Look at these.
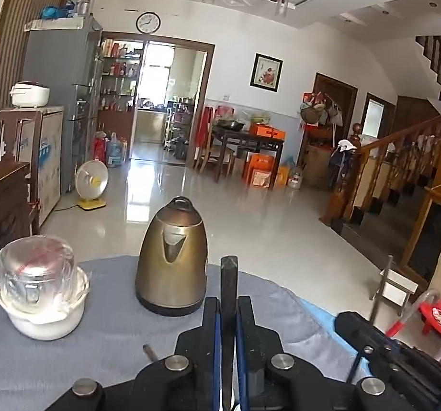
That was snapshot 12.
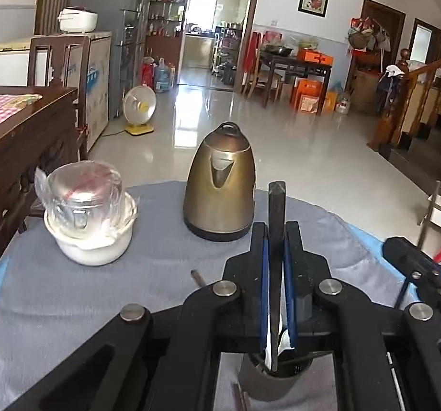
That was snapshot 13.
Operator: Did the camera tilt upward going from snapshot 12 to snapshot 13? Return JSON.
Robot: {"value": "no"}
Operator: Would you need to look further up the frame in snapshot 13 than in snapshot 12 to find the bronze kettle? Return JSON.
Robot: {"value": "yes"}
